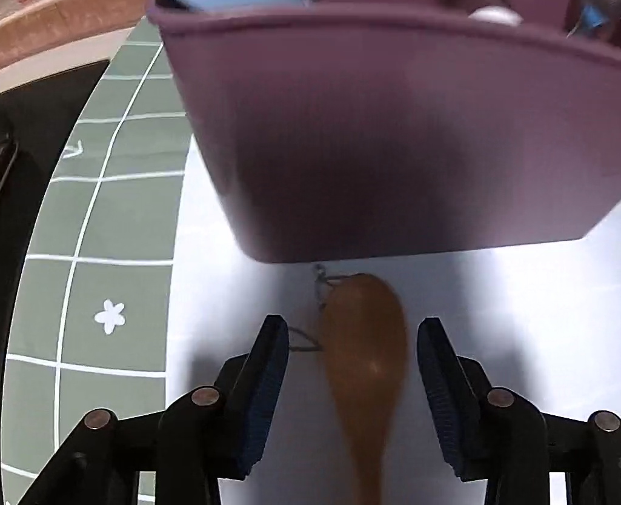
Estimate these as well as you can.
<question>Given the purple utensil holder near (x=411, y=134) and the brown wooden spoon near (x=365, y=364), return the one closer to the camera.</question>
<answer>Of the purple utensil holder near (x=411, y=134) and the brown wooden spoon near (x=365, y=364), nearest the camera position is the purple utensil holder.</answer>
<question>Estimate the true distance between the brown wooden spoon near (x=365, y=364) and the purple utensil holder near (x=411, y=134).</question>
<answer>The direct distance between the brown wooden spoon near (x=365, y=364) and the purple utensil holder near (x=411, y=134) works out to 78 millimeters.</answer>
<question>need distance the green checked mat near (x=108, y=207) to the spot at (x=400, y=145)</question>
<answer>The vector from the green checked mat near (x=108, y=207) to the spot at (x=400, y=145) has a length of 143 millimeters.</answer>
<question>What's the distance from my viewpoint to the green checked mat near (x=108, y=207)?</question>
<answer>The green checked mat near (x=108, y=207) appears at a camera distance of 164 millimeters.</answer>
<question>What depth would a depth sensor at the camera report for the spot at (x=438, y=68)?</question>
<answer>The camera sees the spot at (x=438, y=68) at a depth of 71 millimeters.</answer>
<question>If I'm looking through this camera, how far away is the spot at (x=202, y=497)?</question>
<answer>The spot at (x=202, y=497) has a depth from the camera of 53 millimeters.</answer>
<question>Could you work out the distance between the spot at (x=531, y=97) and the spot at (x=202, y=497)?</question>
<answer>distance from the spot at (x=531, y=97) to the spot at (x=202, y=497) is roughly 113 millimeters</answer>
<question>The spot at (x=563, y=408) vs the spot at (x=531, y=97), which is nearer the lens?</question>
<answer>Comparing the spot at (x=563, y=408) and the spot at (x=531, y=97), the smaller distance from the camera belongs to the spot at (x=531, y=97).</answer>
